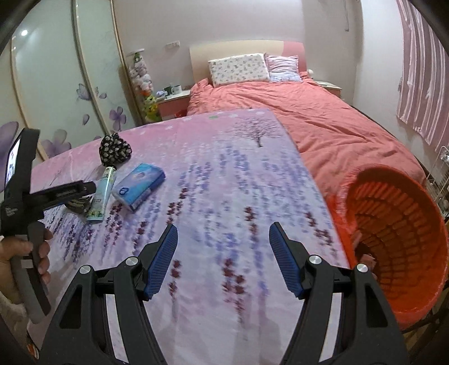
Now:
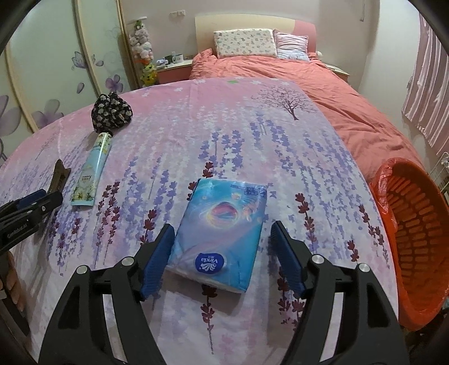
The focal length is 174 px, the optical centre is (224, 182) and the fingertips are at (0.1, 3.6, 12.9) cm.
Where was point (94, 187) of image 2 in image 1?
[103, 207]
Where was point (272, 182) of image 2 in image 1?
[227, 200]
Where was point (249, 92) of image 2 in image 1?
[225, 126]
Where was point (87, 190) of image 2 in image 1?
[98, 209]
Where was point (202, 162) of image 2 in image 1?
[179, 188]
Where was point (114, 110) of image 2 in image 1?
[116, 148]
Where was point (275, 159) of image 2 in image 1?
[233, 182]
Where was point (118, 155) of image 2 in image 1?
[120, 184]
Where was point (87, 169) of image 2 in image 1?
[97, 194]
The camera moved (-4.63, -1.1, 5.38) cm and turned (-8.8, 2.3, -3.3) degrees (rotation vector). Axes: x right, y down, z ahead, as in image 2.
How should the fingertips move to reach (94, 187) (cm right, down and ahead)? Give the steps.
Same point in image 1: (103, 207)
Lens distortion: too large to triangulate
Depth ≈ 14.6 cm
Right of the camera ≈ -13.8 cm
Down from the camera ≈ 0.6 cm
From the fingertips = (right, down, depth) − fingertips = (-13.8, 0.6, 14.6) − (0.1, 3.6, 12.9) = (-13.9, -3.0, 1.7) cm
Between the fingers? no
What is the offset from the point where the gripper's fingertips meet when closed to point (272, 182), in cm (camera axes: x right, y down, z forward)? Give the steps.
Same point in image 1: (227, 200)
Lens distortion: small
Corrected for the turn = (227, 200) rotated by (8.8, -2.3, 3.3) degrees = (220, 173)
Disparity in x = 220 − 272 = -52 px
Pixels from centre = 220 − 224 = -4 px
Depth = (focal length × move right − pixels from centre × move ahead) / disparity = (174 × (-4.63) − (-4) × 5.38) / (-52) = (-805.62 − (-21.52)) / (-52) = -784.1 / (-52) = 15.1 cm
Right of the camera = (x − centre x) × depth / focal length = (272 − 224) × 15.1 / 174 = 4.2 cm
Down from the camera = (y − centre y) × depth / focal length = (182 − 182) × 15.1 / 174 = 0.0 cm
From the fingertips = (right, down, depth) − fingertips = (4.2, 0.0, 15.1) − (0.1, 3.6, 12.9) = (4.1, -3.6, 2.2) cm
Between the fingers? no
